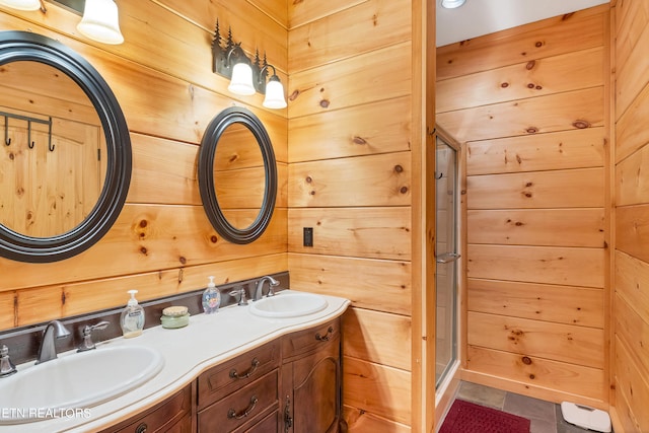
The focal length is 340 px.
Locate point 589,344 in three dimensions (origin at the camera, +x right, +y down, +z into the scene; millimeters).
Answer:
(1729, 833, 2227)

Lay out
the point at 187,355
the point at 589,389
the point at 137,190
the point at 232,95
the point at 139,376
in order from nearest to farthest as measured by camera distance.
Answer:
1. the point at 139,376
2. the point at 187,355
3. the point at 137,190
4. the point at 232,95
5. the point at 589,389

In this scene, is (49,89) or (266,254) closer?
(49,89)

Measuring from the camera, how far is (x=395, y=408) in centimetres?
163

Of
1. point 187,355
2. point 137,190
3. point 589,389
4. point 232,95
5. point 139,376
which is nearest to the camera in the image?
point 139,376

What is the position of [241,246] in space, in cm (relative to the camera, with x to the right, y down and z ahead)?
(-41, 15, 171)

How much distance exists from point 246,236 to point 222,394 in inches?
31.3

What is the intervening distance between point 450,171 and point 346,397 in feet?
5.38

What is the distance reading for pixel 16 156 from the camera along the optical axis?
1012mm

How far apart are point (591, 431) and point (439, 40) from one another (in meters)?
2.80

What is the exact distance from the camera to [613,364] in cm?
212

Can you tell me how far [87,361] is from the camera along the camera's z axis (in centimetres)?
102

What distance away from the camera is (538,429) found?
202cm

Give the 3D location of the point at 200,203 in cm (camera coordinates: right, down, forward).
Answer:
(-55, -6, 151)

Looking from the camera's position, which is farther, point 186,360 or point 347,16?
point 347,16

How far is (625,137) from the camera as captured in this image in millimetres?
1850

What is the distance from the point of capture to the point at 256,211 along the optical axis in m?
1.78

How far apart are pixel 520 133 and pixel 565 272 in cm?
100

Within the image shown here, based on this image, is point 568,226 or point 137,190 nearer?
point 137,190

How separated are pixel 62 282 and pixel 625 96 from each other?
9.01 feet

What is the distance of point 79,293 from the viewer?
113 cm

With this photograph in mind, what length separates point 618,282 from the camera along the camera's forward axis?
201 centimetres

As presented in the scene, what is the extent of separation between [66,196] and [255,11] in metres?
1.29
